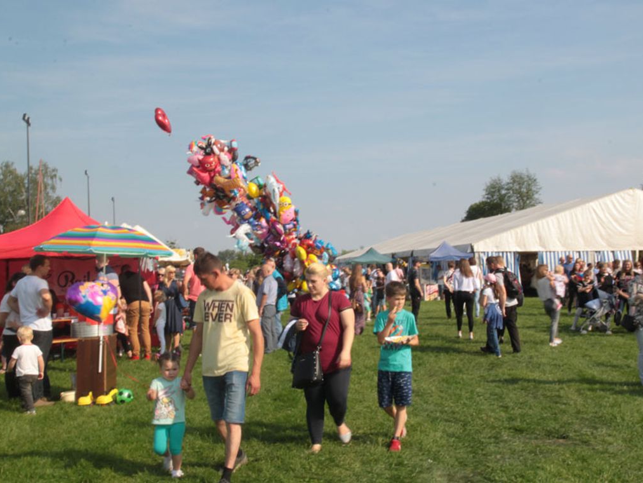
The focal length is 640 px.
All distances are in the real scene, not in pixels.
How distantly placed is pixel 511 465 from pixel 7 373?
20.7 ft

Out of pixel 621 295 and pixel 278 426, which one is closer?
pixel 278 426

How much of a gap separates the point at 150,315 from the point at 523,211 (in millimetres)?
29630

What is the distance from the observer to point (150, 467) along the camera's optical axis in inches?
211

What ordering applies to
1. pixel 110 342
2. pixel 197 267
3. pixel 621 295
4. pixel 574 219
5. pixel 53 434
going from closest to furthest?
pixel 197 267
pixel 53 434
pixel 110 342
pixel 621 295
pixel 574 219

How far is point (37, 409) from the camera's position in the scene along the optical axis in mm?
7814

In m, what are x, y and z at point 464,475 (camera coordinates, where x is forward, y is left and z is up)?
(4.99, -1.12, -1.82)

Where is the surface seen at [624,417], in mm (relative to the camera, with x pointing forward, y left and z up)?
(6573, -3124, -1807)

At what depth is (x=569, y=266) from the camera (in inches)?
847

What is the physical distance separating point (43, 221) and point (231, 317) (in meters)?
10.0

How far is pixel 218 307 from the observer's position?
4.82 metres

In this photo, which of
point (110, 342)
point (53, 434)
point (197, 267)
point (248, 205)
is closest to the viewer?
point (197, 267)

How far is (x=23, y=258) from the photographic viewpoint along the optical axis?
1249 cm

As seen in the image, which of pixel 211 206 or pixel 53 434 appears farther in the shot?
pixel 211 206

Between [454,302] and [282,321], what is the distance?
26.5 feet

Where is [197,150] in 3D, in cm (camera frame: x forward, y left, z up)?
(1079, 208, 152)

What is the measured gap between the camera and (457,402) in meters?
7.54

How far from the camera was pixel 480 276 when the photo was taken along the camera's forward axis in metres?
18.2

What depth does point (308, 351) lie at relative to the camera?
5.47m

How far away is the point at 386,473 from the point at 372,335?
32.4 ft

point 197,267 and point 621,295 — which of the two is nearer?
point 197,267

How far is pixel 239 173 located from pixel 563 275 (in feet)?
20.9

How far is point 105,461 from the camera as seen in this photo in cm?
555
